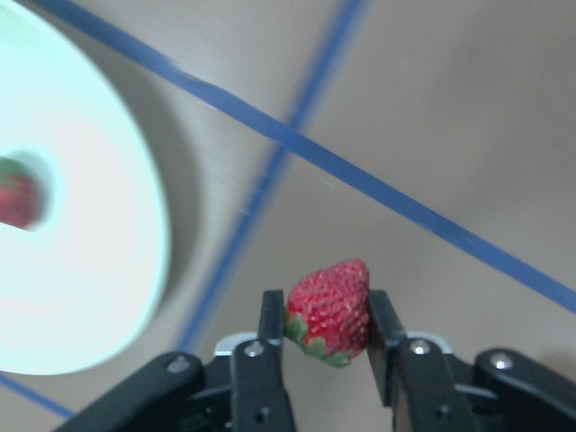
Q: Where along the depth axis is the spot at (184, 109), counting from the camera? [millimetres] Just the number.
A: 226
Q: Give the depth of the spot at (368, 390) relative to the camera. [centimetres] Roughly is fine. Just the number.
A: 26
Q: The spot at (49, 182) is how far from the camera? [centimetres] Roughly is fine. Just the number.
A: 25
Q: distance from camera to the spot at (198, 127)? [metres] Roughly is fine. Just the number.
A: 0.23
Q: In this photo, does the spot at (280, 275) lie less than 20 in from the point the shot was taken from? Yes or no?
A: Yes
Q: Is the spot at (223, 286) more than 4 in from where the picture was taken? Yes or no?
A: Yes
